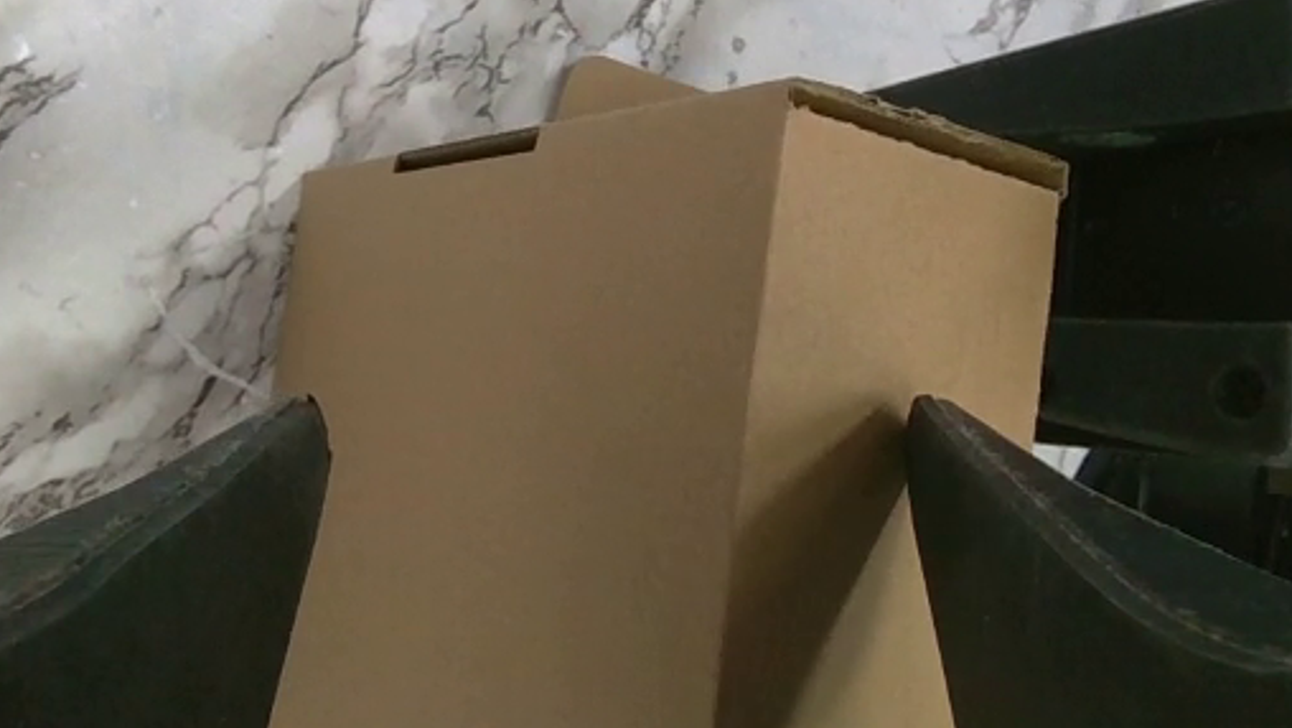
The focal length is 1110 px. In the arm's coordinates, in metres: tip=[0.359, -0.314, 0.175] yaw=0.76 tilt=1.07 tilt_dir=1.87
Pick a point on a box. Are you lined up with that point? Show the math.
Box: at (634, 301)
Spot straight below the gripper: (610, 422)
Error right in the picture ≈ 0.005 m
Error up in the picture ≈ 0.016 m
Picture right, in the arm's axes = (cos(yaw), sin(yaw)) = (cos(0.76), sin(0.76)) = (0.725, 0.689)
Picture up, in the arm's axes = (-sin(yaw), cos(yaw)) = (-0.689, 0.725)
Move = error right × picture right + error up × picture up = 0.005 × (0.725, 0.689) + 0.016 × (-0.689, 0.725) = (-0.007, 0.015) m
Goal = tip + move = (0.359, -0.314) + (-0.007, 0.015) = (0.352, -0.299) m
Distance to move = √((-0.007)² + 0.015²) = 0.017 m
Lined up (within 0.02 m)? 0.017 < 0.02, so yes
